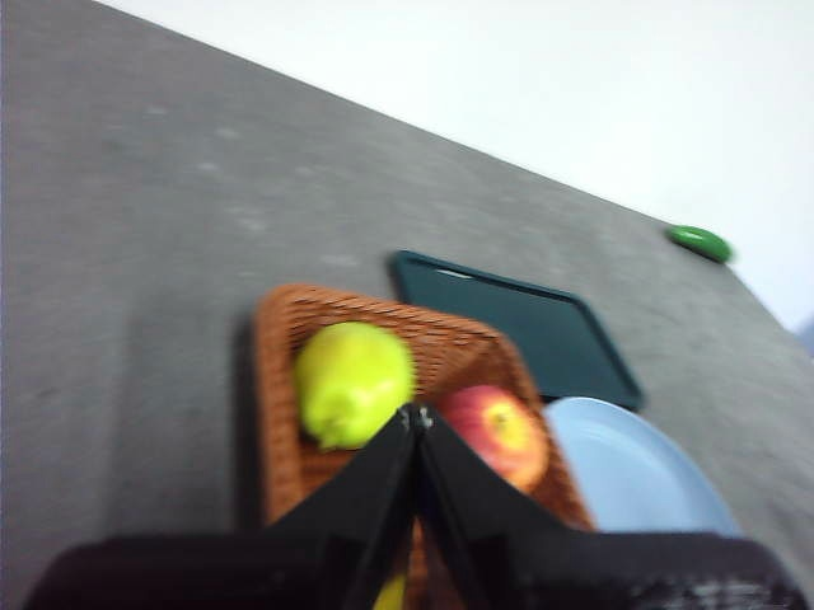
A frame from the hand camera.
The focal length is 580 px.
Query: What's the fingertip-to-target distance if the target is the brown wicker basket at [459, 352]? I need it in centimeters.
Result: 29.5 centimeters
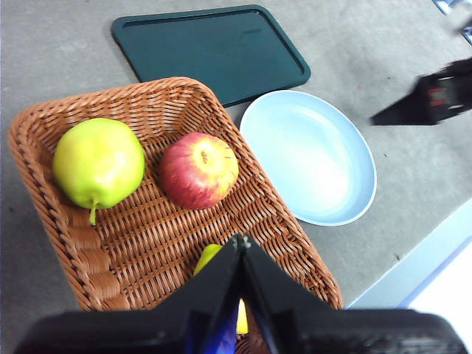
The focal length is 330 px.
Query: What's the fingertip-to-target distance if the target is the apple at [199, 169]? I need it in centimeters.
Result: 17.6 centimeters
